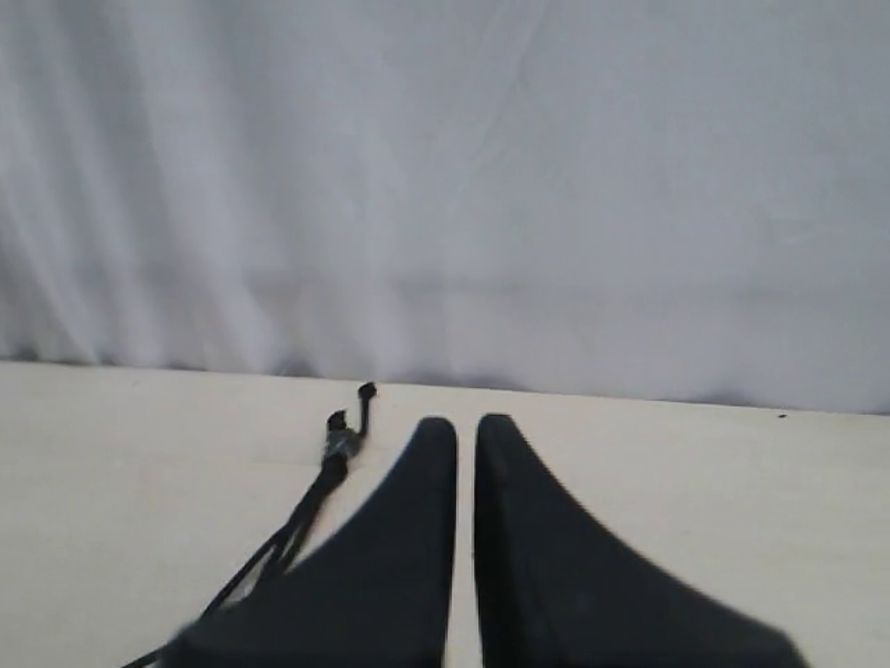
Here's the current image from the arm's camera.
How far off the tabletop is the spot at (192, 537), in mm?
Approximately 0 mm
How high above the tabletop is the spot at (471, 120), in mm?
Approximately 270 mm
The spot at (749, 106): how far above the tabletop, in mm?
Approximately 278 mm
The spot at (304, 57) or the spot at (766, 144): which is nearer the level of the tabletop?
The spot at (766, 144)
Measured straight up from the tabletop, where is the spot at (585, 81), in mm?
Approximately 299 mm
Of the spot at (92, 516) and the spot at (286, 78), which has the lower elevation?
The spot at (92, 516)
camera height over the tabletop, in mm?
Approximately 386 mm
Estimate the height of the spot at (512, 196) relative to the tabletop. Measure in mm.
Approximately 204 mm
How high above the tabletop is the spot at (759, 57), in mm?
Approximately 313 mm
